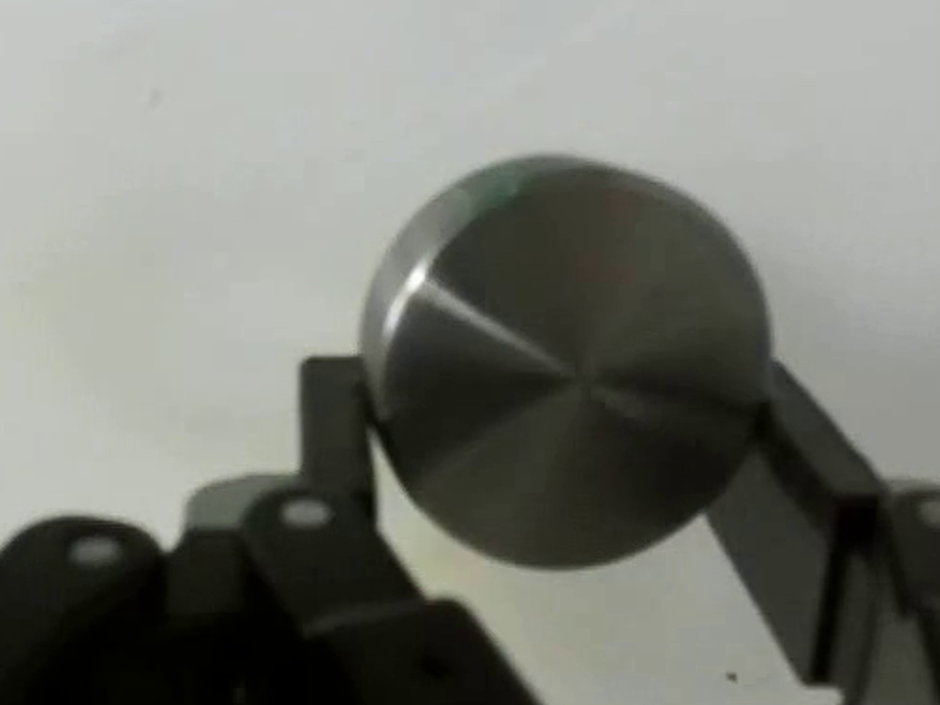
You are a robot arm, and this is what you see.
With the gripper opened to 7 cm, will the round brushed-metal disc at (563, 337) fit between the fingers? Reply YES or NO. -> YES
How far away from the viewer does the round brushed-metal disc at (563, 337) sit? -> around 15.2 cm
